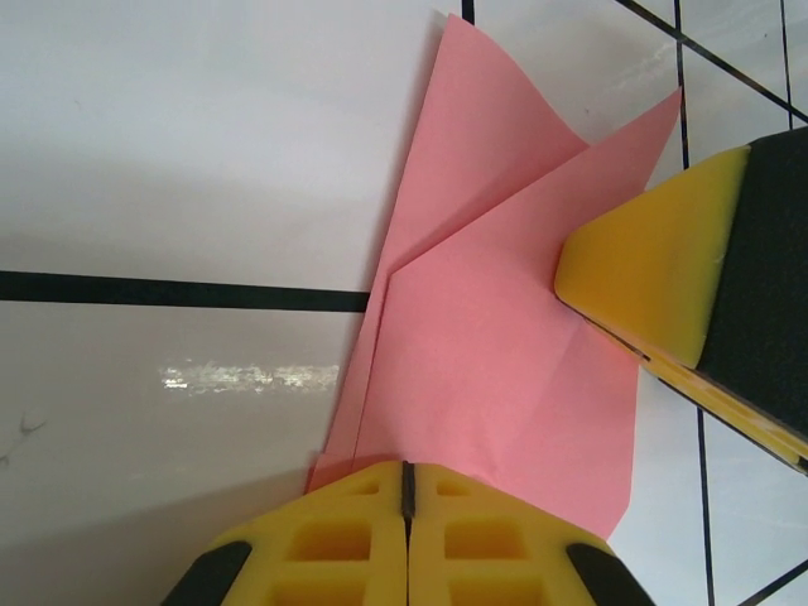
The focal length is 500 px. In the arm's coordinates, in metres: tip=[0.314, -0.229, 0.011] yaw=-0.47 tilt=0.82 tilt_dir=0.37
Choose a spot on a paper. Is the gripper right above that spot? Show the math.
Paper: pixel (477, 378)
Spot straight below the gripper: (396, 483)
Offset right in the picture ~ 0.021 m
Offset up in the picture ~ 0.021 m
Picture right, in the arm's axes = (cos(yaw), sin(yaw)) = (cos(-0.47), sin(-0.47)) = (0.892, -0.453)
Picture up, in the arm's axes = (-sin(yaw), cos(yaw)) = (0.453, 0.892)
Move = offset right * picture right + offset up * picture up = 0.021 * (0.892, -0.453) + 0.021 * (0.453, 0.892) = (0.028, 0.009) m
Goal = tip + move = (0.314, -0.229) + (0.028, 0.009) = (0.342, -0.220) m
Distance to move = sqrt(0.028**2 + 0.009**2) = 0.029 m
Lined up (within 0.02 m)? 0.029 >= 0.02, so no
